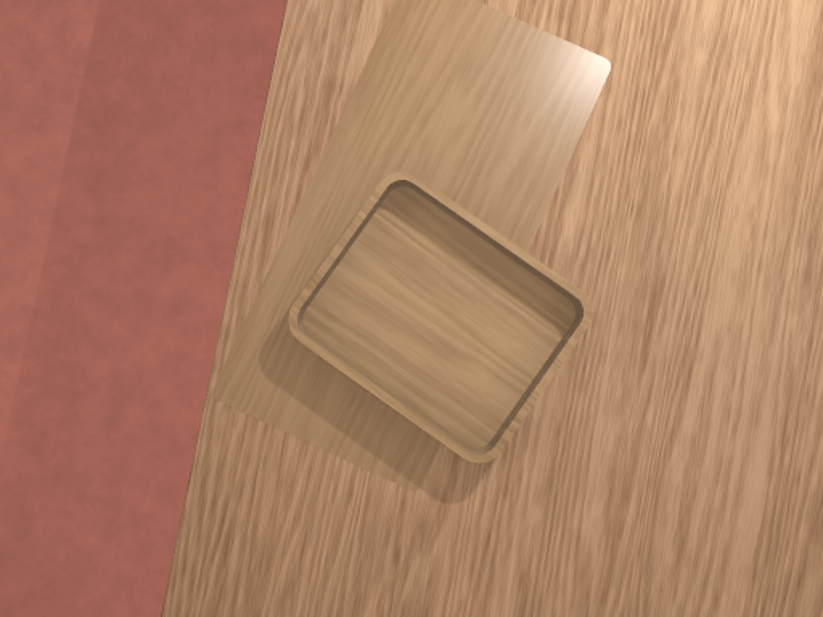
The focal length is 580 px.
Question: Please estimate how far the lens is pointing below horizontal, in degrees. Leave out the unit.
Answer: 88

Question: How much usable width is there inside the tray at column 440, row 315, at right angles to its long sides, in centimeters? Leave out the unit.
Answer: 17.2

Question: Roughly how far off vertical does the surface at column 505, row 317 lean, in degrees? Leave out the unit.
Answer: 90

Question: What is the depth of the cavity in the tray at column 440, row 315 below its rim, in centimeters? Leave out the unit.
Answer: 2.7

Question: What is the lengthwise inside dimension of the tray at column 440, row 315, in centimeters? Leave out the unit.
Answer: 21.7

